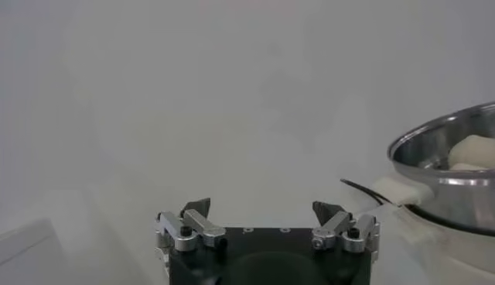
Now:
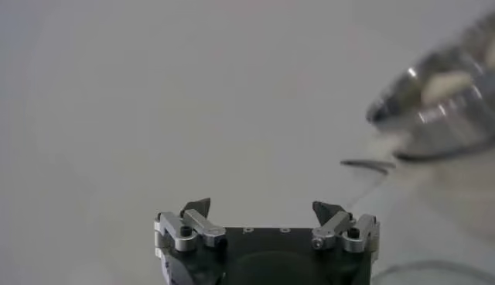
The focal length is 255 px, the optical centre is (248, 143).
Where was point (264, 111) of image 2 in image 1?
[285, 105]
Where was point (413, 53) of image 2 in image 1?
[454, 97]
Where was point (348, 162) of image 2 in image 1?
[347, 182]
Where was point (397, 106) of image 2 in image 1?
[422, 151]
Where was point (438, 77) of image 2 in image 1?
[476, 139]
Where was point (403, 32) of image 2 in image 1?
[453, 72]
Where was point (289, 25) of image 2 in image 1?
[341, 25]
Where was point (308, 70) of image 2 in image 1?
[344, 78]
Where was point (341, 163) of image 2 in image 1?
[340, 180]
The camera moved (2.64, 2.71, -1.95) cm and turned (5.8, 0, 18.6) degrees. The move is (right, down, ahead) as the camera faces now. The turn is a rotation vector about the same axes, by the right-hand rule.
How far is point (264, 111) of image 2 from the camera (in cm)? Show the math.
Same point in image 1: (285, 105)
Lens distortion: small
Without the rotation = (285, 105) rotated by (-5.8, 0, -18.6) degrees = (275, 121)
Disparity in x = 275 − 264 = 11 px
Pixels from centre = 275 − 248 = 27 px
Depth = (focal length × move right − pixels from centre × move ahead) / disparity = (255 × 2.64 − 27 × (-1.95)) / 11 = (673.2 − (-52.65)) / 11 = 725.85 / 11 = 66.0 cm
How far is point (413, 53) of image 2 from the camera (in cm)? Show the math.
Same point in image 1: (454, 97)
Lens distortion: small
Without the rotation = (454, 97) rotated by (-5.8, 0, -18.6) degrees = (428, 61)
Disparity in x = 428 − 413 = 15 px
Pixels from centre = 428 − 248 = 180 px
Depth = (focal length × move right − pixels from centre × move ahead) / disparity = (255 × 2.64 − 180 × (-1.95)) / 15 = (673.2 − (-351)) / 15 = 1024.2 / 15 = 68.3 cm
